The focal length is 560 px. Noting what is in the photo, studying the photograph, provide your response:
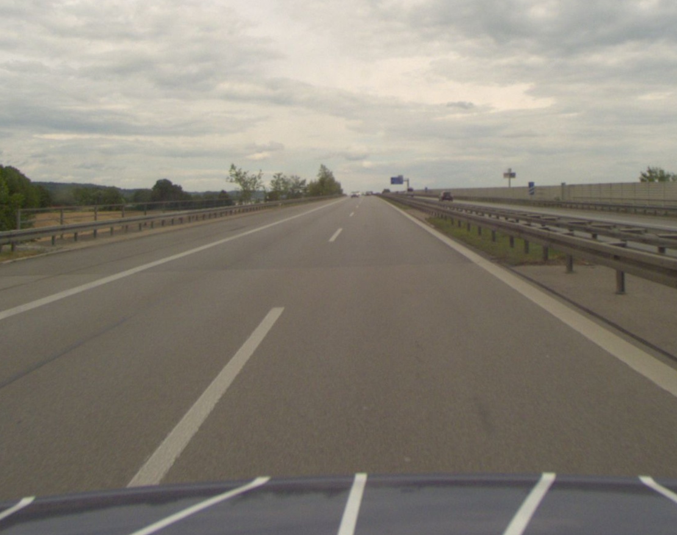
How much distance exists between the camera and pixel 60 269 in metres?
13.5

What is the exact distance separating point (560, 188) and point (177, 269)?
51.6 m

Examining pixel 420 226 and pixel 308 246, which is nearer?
pixel 308 246

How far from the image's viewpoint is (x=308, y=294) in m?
9.16

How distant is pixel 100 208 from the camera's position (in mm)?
22369

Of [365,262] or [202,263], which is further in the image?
[202,263]

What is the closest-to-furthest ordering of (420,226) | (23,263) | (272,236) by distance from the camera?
(23,263)
(272,236)
(420,226)

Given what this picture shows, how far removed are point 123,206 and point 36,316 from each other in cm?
1708

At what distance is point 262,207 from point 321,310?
43.6 meters

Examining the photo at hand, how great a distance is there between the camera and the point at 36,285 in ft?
36.7

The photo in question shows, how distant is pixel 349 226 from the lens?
83.6ft

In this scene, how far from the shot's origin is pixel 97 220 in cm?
2219

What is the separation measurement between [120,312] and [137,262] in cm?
642

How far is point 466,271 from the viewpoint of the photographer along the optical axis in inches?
426

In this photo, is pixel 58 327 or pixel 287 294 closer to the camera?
pixel 58 327

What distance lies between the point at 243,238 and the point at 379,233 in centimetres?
512

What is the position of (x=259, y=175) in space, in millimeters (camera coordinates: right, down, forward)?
(-9442, -11250, 66949)

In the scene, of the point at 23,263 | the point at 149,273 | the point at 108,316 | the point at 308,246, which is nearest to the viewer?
the point at 108,316

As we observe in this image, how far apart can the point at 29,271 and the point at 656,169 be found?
46838 mm

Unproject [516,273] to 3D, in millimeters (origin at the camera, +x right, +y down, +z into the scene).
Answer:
(3380, 90, 10463)

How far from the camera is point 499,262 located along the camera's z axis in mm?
11776

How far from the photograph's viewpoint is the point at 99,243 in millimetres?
19542

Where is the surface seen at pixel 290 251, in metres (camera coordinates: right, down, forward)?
(-1.33, -0.51, 15.75)
